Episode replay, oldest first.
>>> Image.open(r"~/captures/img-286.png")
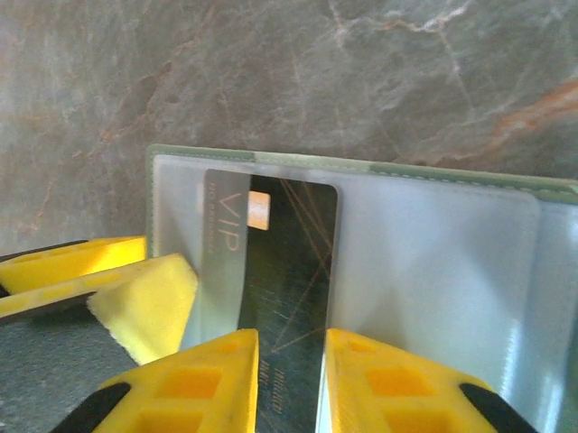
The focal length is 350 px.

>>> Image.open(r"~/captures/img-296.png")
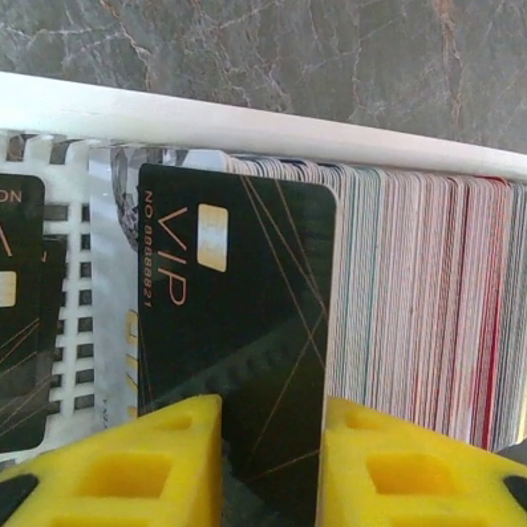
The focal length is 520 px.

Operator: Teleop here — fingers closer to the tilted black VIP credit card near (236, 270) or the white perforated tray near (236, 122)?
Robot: The tilted black VIP credit card
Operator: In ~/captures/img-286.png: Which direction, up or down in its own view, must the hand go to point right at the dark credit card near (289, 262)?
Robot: Up
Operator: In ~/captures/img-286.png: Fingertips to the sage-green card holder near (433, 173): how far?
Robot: 5.6 cm
